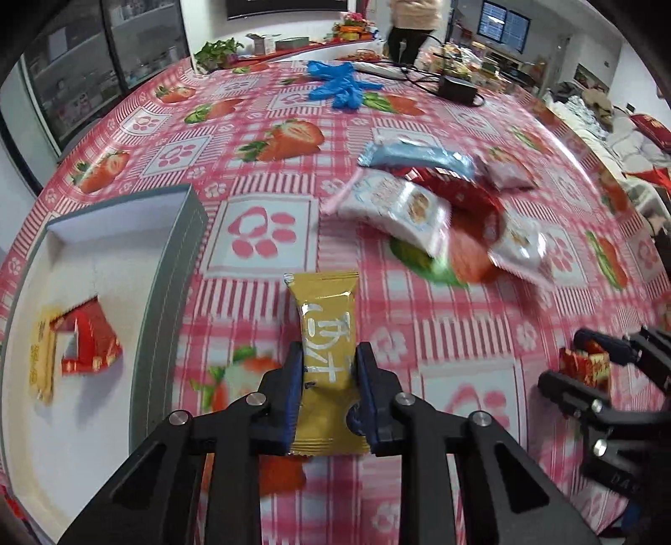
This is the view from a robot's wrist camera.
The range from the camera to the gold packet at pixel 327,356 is 109 millimetres.
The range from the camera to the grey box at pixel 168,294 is 114 millimetres.
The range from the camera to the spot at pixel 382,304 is 138 millimetres.
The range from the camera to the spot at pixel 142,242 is 152 millimetres.
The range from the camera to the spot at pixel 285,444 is 63 millimetres.
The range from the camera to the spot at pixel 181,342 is 125 millimetres.
